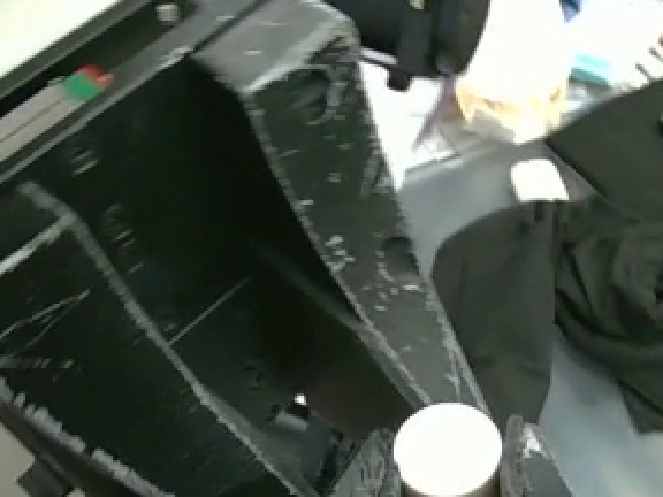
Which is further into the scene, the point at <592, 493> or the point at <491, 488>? the point at <592, 493>
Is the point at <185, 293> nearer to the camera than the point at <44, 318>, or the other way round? That's the point at <44, 318>.
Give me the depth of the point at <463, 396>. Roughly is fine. It's roughly 6 inches from the lens.
